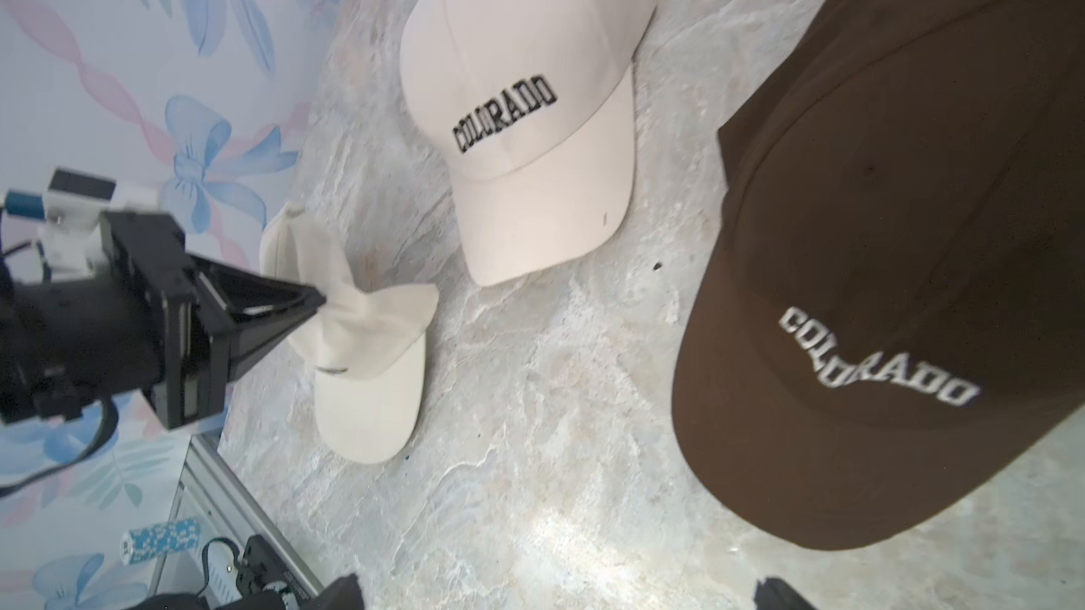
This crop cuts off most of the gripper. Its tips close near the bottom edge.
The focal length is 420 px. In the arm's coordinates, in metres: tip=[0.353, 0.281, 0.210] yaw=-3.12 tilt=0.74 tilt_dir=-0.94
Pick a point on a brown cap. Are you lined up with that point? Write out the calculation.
Brown cap: at (945, 280)
Where the gripper would land if lowered straight down: (703, 490)
Gap right in the image: about 0.090 m
Gap up in the image: about 0.078 m
Image right, in the arm's axes = (cos(yaw), sin(yaw)) = (cos(-3.12), sin(-3.12)) = (-1.000, -0.022)
Image up, in the arm's axes = (-sin(yaw), cos(yaw)) = (0.022, -1.000)
Move = gap right * image right + gap up * image up = 0.090 * (-1.000, -0.022) + 0.078 * (0.022, -1.000) = (-0.088, -0.080) m
Goal = tip + move = (0.353, 0.281) + (-0.088, -0.080) = (0.265, 0.201) m
Length of the move = sqrt((-0.088)^2 + (-0.080)^2) = 0.119 m
Lined up (within 0.02 m)? 0.119 >= 0.02, so no
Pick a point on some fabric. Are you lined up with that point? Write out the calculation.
Fabric: at (519, 63)
Where the gripper would land if lowered straight down: (703, 490)
Gap right in the image: about -0.096 m
Gap up in the image: about 0.250 m
Image right, in the arm's axes = (cos(yaw), sin(yaw)) = (cos(-3.12), sin(-3.12)) = (-1.000, -0.022)
Image up, in the arm's axes = (-sin(yaw), cos(yaw)) = (0.022, -1.000)
Move = gap right * image right + gap up * image up = -0.096 * (-1.000, -0.022) + 0.250 * (0.022, -1.000) = (0.102, -0.248) m
Goal = tip + move = (0.353, 0.281) + (0.102, -0.248) = (0.455, 0.033) m
Length of the move = sqrt(0.102^2 + (-0.248)^2) = 0.268 m
Lined up (within 0.02 m)? 0.268 >= 0.02, so no
